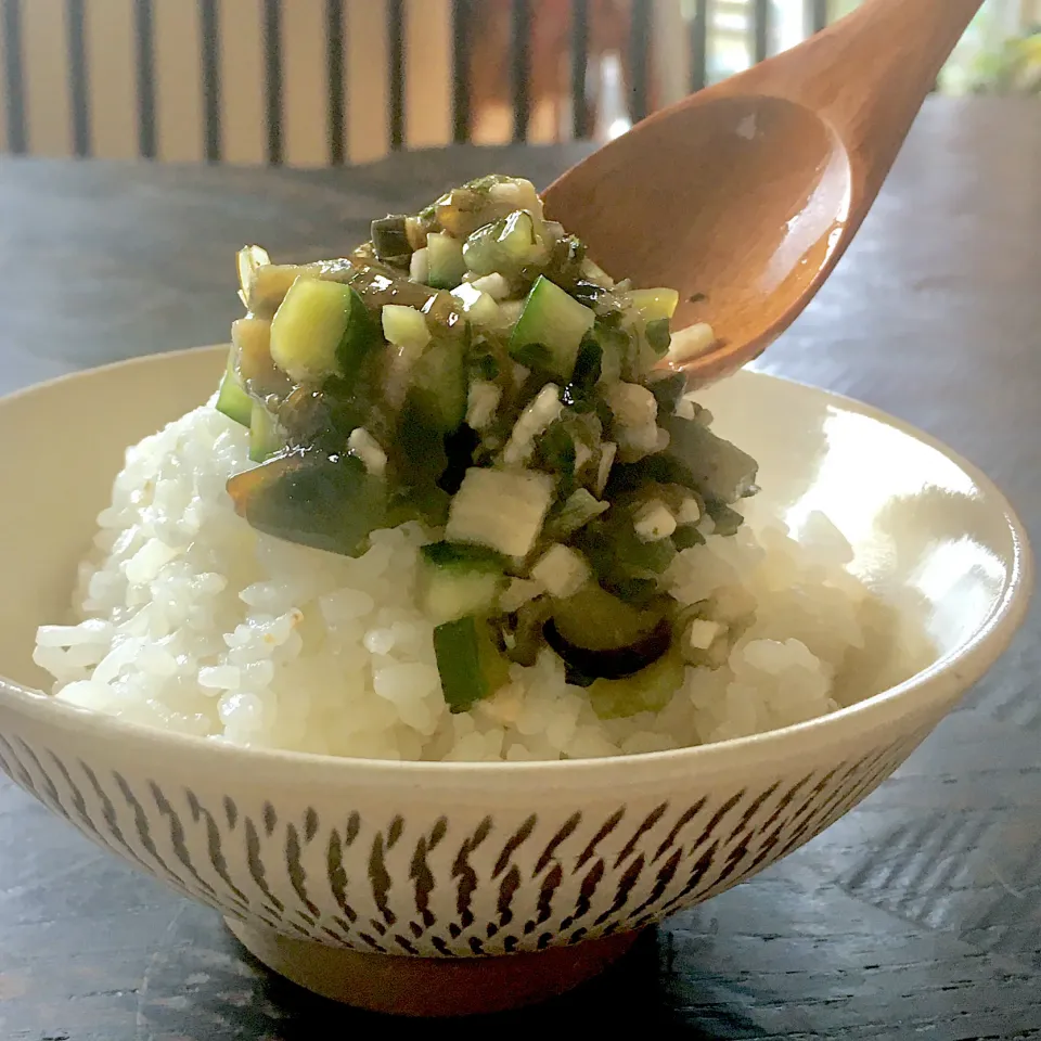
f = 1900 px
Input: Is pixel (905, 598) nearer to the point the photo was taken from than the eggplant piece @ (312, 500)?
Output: No.
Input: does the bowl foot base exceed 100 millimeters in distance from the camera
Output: Yes.
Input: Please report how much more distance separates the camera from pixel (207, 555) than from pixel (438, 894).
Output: 48 millimeters, approximately.
